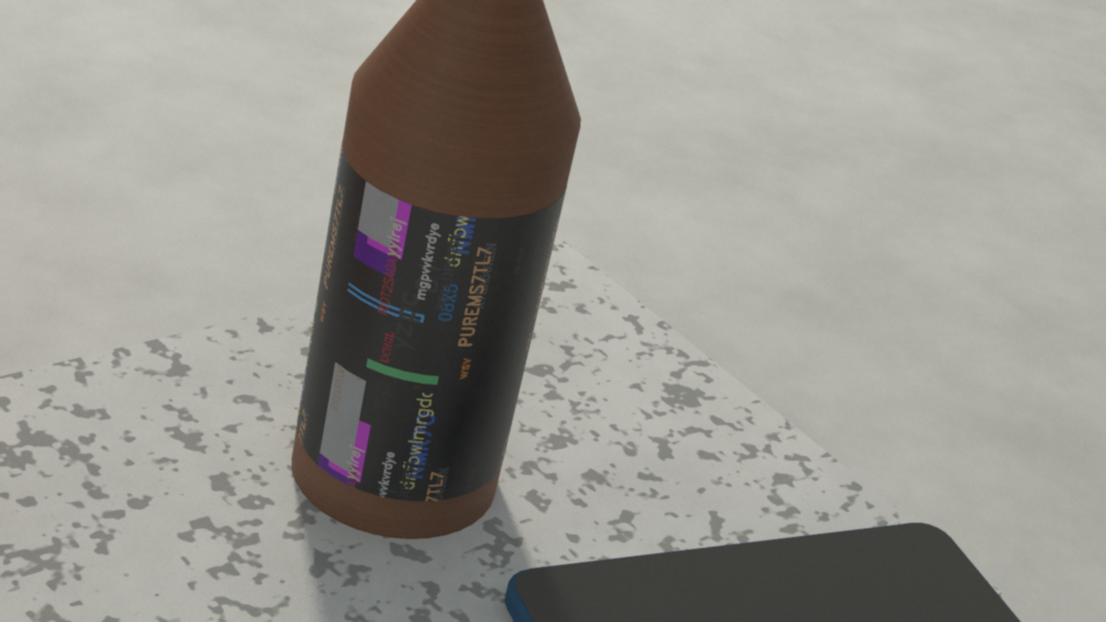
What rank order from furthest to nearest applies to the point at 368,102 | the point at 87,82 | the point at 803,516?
the point at 87,82, the point at 803,516, the point at 368,102

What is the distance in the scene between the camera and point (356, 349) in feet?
1.88

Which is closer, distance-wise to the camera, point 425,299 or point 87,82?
point 425,299

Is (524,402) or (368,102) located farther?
(524,402)

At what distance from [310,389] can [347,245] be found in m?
0.06

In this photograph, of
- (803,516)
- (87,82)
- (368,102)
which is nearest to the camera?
(368,102)

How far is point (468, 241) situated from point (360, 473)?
0.291ft

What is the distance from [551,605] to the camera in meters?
0.58

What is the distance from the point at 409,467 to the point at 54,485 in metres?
0.11

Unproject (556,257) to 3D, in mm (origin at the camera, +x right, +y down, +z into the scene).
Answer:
(1, -21, 766)

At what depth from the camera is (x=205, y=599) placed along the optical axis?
562 mm

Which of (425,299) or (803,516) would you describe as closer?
(425,299)

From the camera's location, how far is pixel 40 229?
711 mm

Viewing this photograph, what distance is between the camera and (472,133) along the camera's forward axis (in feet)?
1.74

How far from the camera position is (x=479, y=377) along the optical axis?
1.892ft

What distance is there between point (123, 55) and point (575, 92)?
0.20 metres

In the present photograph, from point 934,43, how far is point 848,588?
0.49 m

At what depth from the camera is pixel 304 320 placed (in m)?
0.69

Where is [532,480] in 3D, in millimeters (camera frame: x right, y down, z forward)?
(-7, 55, 641)

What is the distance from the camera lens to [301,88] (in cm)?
84.7

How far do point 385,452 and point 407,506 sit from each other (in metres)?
0.02

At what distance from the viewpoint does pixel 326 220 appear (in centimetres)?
75.7

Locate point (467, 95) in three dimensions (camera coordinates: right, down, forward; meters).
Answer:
(-0.023, -0.058, 0.530)
